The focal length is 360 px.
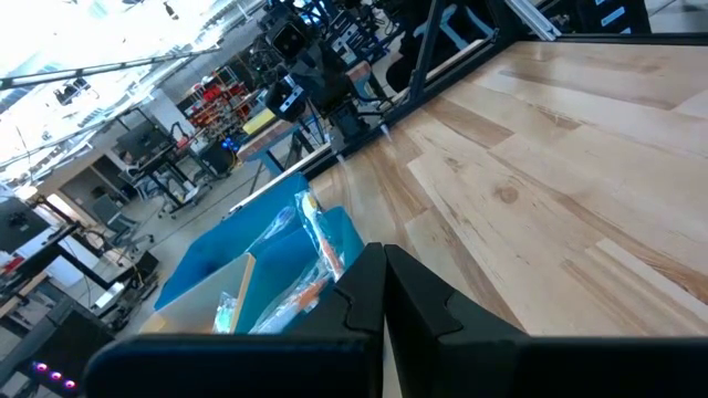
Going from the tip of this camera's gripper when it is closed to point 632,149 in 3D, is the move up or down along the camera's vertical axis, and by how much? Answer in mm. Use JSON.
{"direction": "up", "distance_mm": 65}

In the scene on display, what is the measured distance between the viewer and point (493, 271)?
29.9cm

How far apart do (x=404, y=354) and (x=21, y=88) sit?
19.320ft

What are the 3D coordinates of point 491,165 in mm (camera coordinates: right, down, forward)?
(159, -43, 420)

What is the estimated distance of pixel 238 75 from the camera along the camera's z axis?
504.3cm

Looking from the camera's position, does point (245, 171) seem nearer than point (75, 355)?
No

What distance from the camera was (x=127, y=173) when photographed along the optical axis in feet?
16.498

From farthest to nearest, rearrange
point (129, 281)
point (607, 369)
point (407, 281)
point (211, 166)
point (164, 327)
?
point (211, 166) → point (129, 281) → point (164, 327) → point (407, 281) → point (607, 369)

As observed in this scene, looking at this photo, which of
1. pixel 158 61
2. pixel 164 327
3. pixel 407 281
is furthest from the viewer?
pixel 158 61

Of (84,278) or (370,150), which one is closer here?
(370,150)

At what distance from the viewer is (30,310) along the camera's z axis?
2.946 meters

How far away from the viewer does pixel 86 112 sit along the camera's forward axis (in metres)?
4.652

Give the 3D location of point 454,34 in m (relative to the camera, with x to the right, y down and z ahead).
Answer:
(0.538, -0.918, 1.955)

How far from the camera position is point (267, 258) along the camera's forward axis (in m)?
0.432

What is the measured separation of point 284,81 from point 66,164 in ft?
17.949

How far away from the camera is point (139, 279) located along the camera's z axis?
161.87 inches

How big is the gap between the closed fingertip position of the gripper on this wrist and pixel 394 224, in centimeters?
33.8

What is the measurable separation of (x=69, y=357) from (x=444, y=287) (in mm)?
3706

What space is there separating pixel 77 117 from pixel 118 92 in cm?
59.8

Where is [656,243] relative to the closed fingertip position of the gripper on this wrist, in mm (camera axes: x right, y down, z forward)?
(191, 9, 128)

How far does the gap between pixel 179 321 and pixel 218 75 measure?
17.262 ft

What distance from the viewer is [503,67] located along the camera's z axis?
0.626 metres

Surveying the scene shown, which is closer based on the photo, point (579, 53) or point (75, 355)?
point (579, 53)

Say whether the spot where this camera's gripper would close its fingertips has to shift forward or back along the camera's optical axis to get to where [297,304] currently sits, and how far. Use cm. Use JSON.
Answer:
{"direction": "forward", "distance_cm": 21.9}

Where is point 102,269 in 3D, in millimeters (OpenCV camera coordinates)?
(-3031, 802, 4239)

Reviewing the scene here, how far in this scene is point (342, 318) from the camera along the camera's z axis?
6.2 cm

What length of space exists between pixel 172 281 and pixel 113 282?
4.352m
